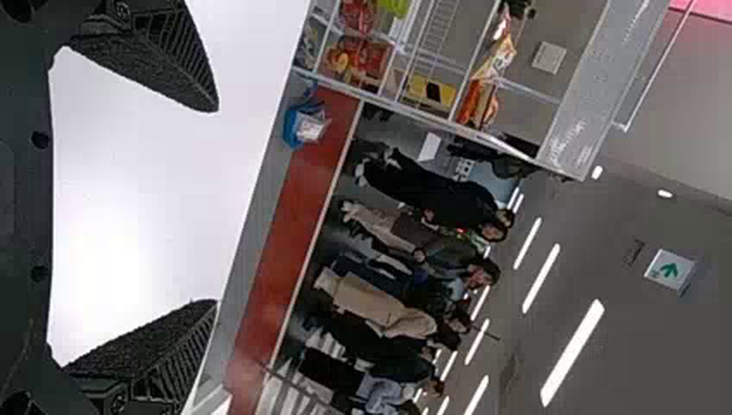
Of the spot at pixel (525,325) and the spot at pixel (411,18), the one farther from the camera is the spot at pixel (525,325).
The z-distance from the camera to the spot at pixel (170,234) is 0.42 m.
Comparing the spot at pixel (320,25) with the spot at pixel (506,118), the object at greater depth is the spot at pixel (506,118).
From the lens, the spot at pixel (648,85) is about 1.58 m away.
